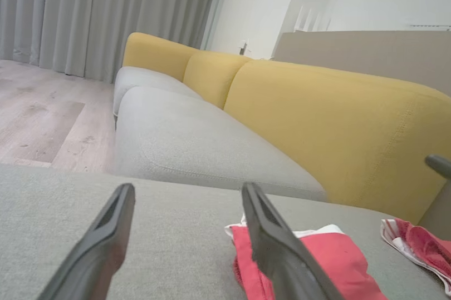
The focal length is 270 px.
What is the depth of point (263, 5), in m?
2.05
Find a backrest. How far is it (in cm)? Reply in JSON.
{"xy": [358, 125], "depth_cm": 76.7}
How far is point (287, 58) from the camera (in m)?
1.67
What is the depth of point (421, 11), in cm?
116.0
